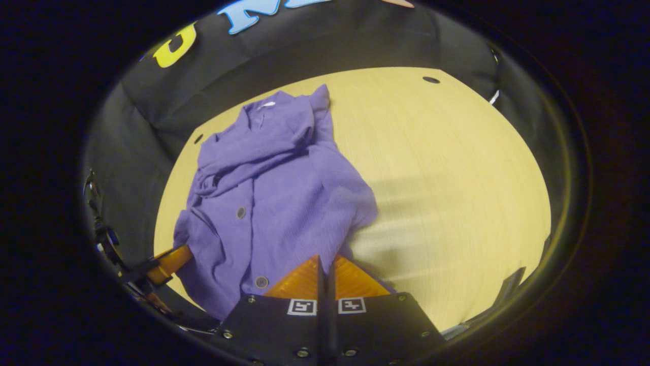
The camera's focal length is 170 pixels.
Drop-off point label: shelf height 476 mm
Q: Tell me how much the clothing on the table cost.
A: I can't tell what the clothing cost from a photo.
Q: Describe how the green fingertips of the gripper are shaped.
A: The gripper's fingertips are orange rather than green, and they look like pointed triangles.
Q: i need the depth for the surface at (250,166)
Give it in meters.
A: 0.261 meters.
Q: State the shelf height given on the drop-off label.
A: 476 mm
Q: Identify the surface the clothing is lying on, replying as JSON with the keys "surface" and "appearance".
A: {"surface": "table", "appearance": "light wood"}
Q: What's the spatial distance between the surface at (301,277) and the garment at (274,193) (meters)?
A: 0.168 meters.
